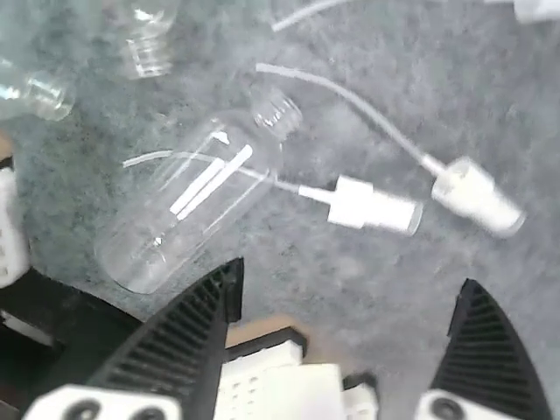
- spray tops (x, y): [371, 206]
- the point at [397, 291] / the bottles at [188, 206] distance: 13 cm.
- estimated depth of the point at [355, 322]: 23 cm.
